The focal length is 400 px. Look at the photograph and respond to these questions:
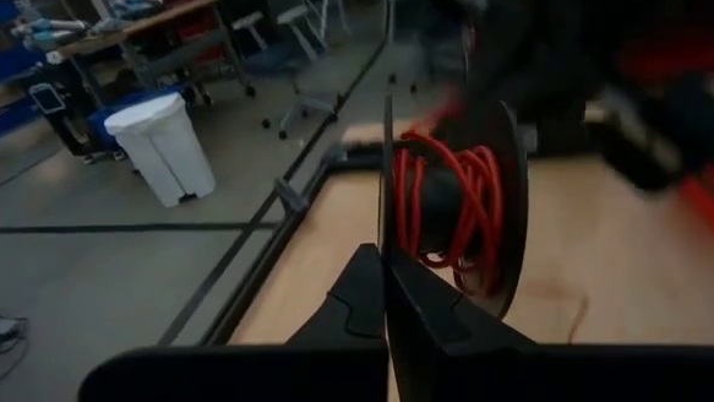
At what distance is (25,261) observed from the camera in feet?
7.909

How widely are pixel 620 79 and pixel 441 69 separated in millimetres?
3127

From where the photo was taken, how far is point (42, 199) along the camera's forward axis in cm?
318.0

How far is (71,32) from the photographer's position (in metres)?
3.024

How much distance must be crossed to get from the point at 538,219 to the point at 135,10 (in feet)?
12.615

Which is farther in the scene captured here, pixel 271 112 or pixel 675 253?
pixel 271 112

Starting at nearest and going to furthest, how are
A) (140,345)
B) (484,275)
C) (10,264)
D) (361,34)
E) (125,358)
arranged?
(125,358), (484,275), (140,345), (10,264), (361,34)

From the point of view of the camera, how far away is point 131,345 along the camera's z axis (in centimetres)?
160.6

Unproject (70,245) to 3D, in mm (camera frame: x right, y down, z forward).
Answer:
(-1782, 278, 2423)

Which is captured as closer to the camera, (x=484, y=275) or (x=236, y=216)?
(x=484, y=275)

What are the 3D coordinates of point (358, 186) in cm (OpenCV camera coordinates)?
(0.2, -2.3, 63.6)

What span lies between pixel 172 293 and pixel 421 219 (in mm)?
1930

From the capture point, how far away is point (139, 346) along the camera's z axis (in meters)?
1.589

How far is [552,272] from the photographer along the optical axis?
0.402 m

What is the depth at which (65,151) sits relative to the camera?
4.091m

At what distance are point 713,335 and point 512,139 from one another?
0.329 m

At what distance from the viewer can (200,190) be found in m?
2.511
